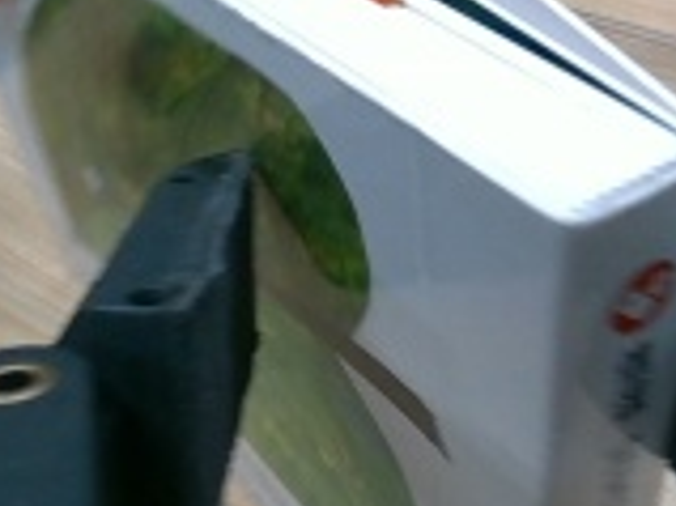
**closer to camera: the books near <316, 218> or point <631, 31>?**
the books near <316, 218>

